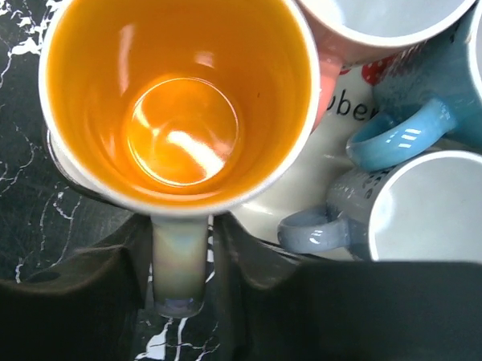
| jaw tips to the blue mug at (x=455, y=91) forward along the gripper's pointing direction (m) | 0.03 |
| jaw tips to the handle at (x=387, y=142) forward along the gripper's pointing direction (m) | 0.02 |
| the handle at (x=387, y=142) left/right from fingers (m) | right by 0.09 |
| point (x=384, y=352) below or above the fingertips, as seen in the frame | below |
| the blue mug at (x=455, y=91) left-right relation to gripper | right |
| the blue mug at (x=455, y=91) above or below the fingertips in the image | above |
